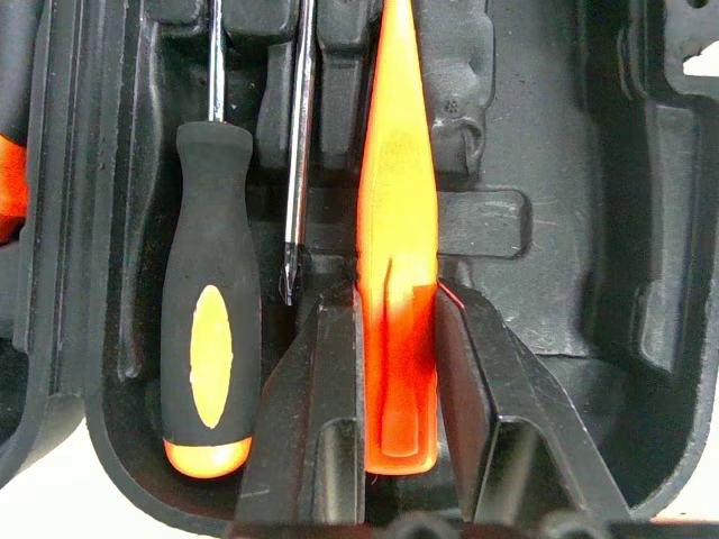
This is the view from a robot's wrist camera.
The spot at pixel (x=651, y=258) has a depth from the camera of 10.7 centimetres.
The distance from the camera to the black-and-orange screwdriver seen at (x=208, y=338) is 9.9 centimetres.
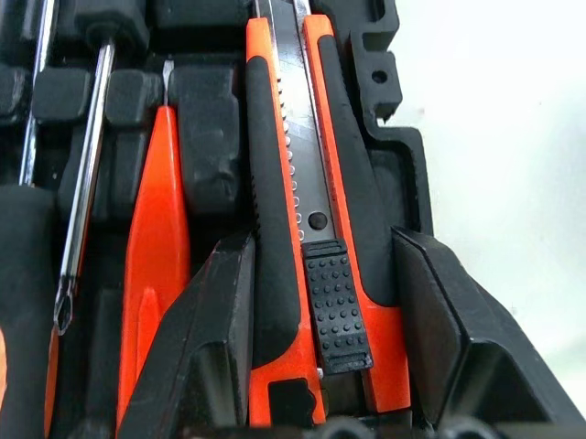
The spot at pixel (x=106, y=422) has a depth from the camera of 8.6 centimetres.
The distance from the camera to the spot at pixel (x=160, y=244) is 9.0 centimetres.
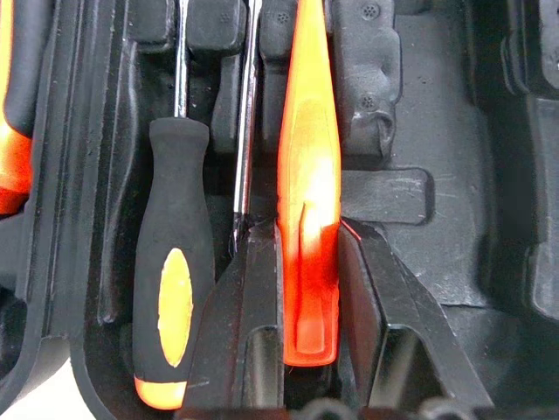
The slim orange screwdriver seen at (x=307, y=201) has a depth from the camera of 8.9 centimetres.
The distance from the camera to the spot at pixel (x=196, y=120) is 11.5 centimetres.
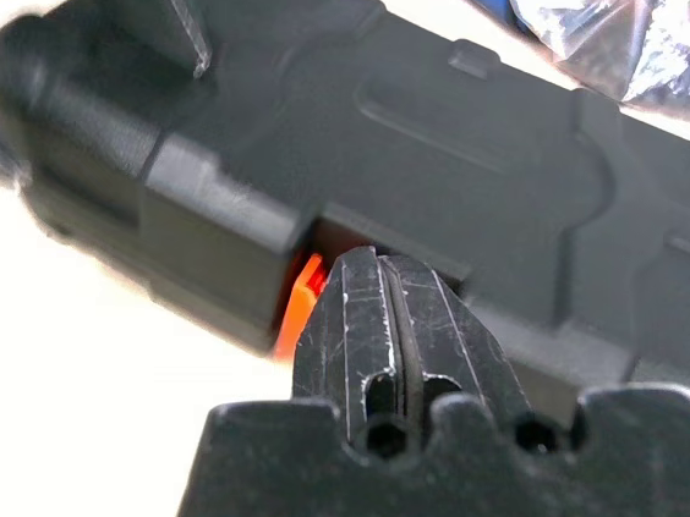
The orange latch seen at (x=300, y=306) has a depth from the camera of 11.6 centimetres.
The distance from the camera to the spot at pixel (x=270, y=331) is 13.4 centimetres.
